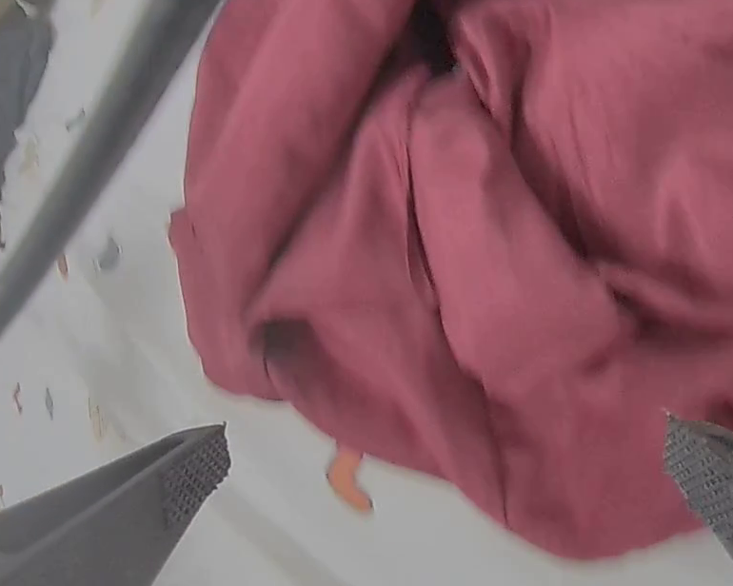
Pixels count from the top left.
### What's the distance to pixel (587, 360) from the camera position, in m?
Close to 0.163 metres.

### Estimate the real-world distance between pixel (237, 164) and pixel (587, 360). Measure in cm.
Close to 16.3 centimetres.

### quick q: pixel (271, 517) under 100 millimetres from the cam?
No.

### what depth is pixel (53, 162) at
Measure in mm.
Estimated at 571 millimetres.

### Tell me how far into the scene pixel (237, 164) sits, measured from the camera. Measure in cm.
21.1 centimetres.

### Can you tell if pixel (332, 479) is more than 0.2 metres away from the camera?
Yes.

